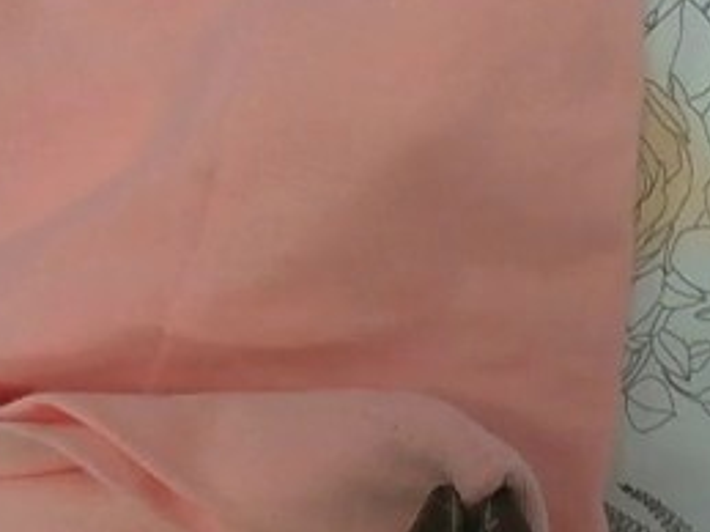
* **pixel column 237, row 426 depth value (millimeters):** 165
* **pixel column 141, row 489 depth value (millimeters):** 176
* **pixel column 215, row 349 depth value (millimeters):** 189
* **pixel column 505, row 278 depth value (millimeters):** 183
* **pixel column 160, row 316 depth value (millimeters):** 192
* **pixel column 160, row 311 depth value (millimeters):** 193
